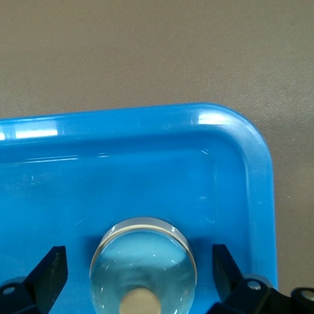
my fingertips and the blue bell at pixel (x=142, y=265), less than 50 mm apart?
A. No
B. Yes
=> B
